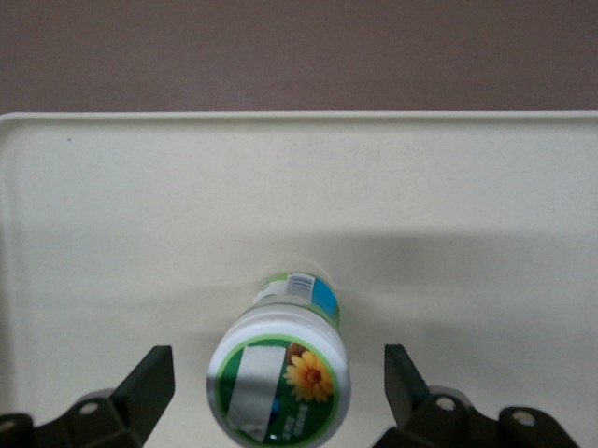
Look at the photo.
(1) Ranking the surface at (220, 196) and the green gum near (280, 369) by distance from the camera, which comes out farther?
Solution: The farther one is the surface at (220, 196).
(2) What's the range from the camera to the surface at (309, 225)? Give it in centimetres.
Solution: Somewhere near 21 centimetres.
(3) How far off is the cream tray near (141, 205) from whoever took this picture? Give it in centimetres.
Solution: 21 centimetres or so.
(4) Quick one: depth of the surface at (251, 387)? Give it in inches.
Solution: About 5 inches from the camera.
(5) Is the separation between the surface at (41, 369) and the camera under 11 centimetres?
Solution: No
